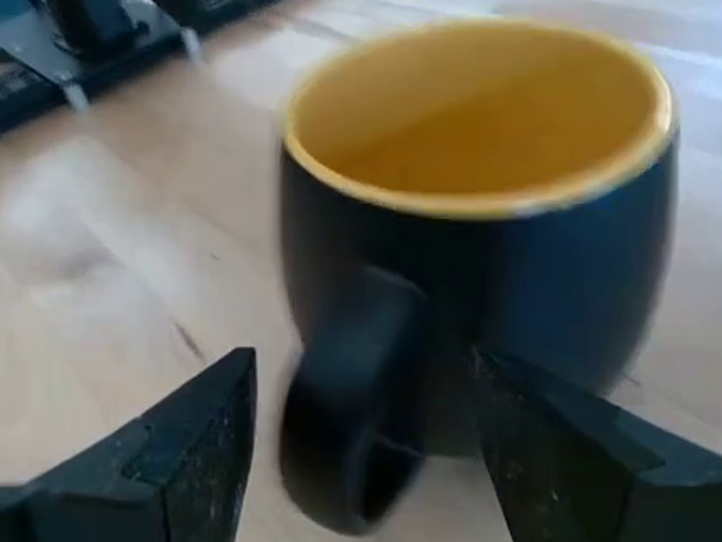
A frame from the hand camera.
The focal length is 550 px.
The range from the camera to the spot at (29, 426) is 212 millimetres.
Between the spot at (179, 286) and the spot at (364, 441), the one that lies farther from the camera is the spot at (179, 286).
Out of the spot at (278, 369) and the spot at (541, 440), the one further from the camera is the spot at (278, 369).
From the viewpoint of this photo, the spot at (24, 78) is 417 millimetres away.
